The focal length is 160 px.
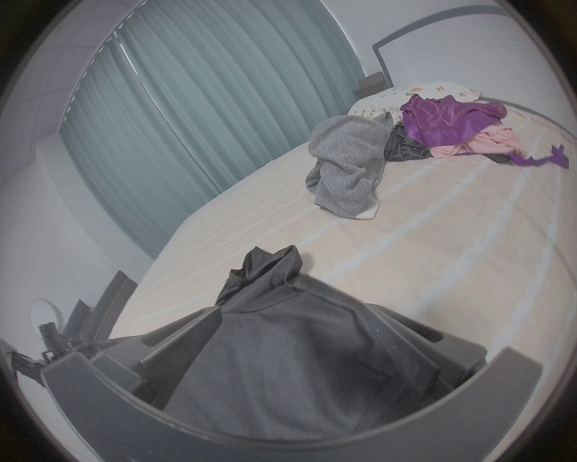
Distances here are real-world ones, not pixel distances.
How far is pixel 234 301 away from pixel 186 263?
35.1 cm

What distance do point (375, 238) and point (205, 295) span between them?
0.983ft

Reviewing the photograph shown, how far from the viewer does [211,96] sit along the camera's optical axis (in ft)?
3.088

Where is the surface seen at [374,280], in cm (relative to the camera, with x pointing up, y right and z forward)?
(-5.0, 8.7, 14.1)

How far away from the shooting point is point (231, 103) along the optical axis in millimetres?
1003

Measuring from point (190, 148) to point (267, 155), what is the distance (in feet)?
2.344

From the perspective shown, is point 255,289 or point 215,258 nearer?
point 255,289

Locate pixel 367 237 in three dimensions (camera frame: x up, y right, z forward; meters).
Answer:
(-0.008, 0.100, 0.184)

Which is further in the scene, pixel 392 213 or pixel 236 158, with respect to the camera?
pixel 236 158

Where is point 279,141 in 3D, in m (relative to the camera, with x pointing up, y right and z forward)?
(0.762, -0.072, 1.220)

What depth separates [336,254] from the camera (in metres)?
0.191

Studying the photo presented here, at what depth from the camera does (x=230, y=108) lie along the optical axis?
102.1 centimetres

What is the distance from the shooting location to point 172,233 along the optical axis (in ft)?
5.468

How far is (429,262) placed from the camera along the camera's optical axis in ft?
0.393

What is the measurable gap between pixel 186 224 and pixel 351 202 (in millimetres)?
1157

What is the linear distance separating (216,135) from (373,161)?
136.1cm

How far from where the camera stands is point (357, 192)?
190 mm

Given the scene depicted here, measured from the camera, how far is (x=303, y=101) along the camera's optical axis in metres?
1.049

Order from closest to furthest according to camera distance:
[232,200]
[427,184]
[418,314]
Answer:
[418,314]
[427,184]
[232,200]

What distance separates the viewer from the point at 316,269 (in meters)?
0.188

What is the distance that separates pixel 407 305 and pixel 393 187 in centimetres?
19.4

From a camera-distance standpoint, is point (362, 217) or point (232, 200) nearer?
point (362, 217)

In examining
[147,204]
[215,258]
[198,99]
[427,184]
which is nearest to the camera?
[427,184]
